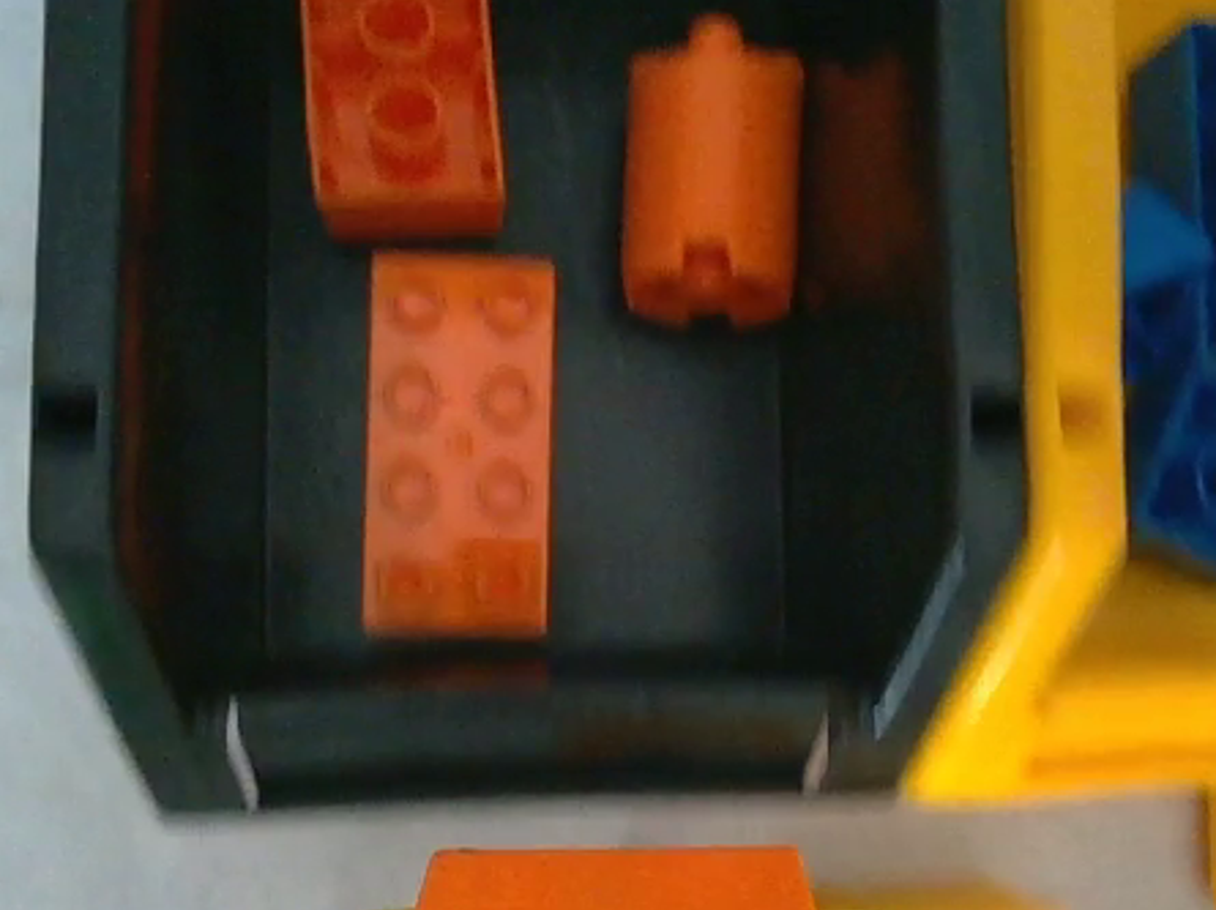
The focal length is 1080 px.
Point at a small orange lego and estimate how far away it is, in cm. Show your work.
Location: (711, 176)
Edge pixels: (707, 314), (717, 16)
Span in the image = sqrt((717 - 707)^2 + (314 - 16)^2) = 298 px
Actual span ≈ 5.0 cm
Depth = focal length * actual span / span in the image = 1080 * 5.0 / 298 = 18.1 cm
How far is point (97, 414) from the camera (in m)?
0.123
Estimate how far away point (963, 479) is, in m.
0.134
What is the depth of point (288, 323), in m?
0.196
